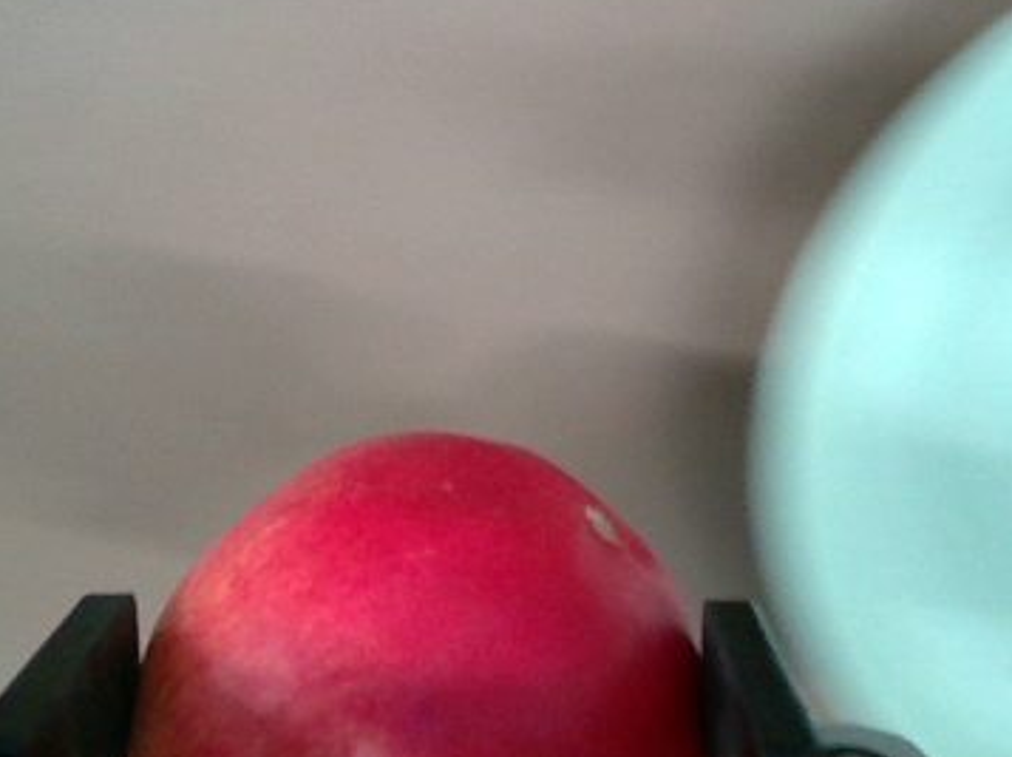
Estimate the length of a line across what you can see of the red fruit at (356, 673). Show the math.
Actual size ~ 7.3 cm
Endpoints: (143, 673), (695, 673)
Size in the image = 695 - 143 = 552 px
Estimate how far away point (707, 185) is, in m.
0.239
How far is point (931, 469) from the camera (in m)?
0.241
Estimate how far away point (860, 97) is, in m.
0.229
